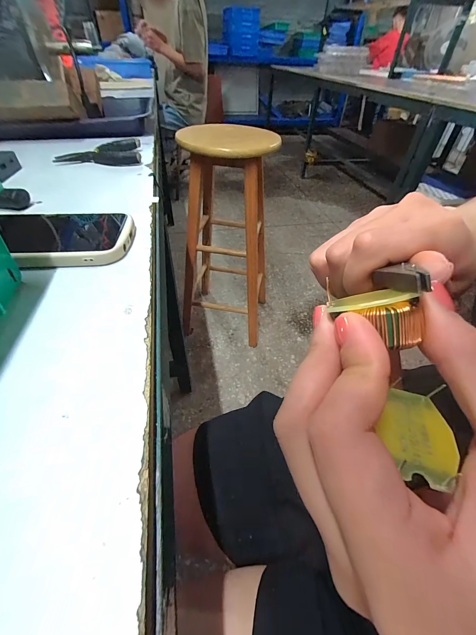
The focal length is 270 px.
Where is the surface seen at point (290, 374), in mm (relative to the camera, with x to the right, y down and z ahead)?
(195, 213, 1016)

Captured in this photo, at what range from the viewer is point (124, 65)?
136.0 cm

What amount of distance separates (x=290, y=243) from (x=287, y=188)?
945 mm

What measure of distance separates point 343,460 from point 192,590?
0.964ft

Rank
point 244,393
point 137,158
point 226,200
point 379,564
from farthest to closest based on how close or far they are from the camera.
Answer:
point 226,200, point 244,393, point 137,158, point 379,564

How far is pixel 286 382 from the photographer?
3.255ft

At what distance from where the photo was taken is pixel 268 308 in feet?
4.171

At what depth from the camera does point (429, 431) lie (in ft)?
0.288

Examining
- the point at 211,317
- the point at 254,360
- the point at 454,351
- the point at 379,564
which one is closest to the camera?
the point at 379,564

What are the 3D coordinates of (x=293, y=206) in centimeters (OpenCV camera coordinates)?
(43.7, -86.3, 213.0)

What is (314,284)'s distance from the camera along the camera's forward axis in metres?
1.413

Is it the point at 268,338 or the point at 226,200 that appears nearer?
the point at 268,338

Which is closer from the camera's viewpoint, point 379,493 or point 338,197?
point 379,493

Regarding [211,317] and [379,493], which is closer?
[379,493]

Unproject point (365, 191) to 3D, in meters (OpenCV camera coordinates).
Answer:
(1.114, -1.100, 2.388)

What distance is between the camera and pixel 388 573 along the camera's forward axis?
2.36 inches

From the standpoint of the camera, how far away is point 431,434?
0.286 ft

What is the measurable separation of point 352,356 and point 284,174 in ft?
9.065

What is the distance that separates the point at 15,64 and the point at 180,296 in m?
0.948

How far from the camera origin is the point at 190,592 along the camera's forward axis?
0.825 ft

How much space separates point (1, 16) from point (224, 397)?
3.231ft

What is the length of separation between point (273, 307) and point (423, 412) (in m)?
1.233

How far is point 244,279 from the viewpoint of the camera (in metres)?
1.412
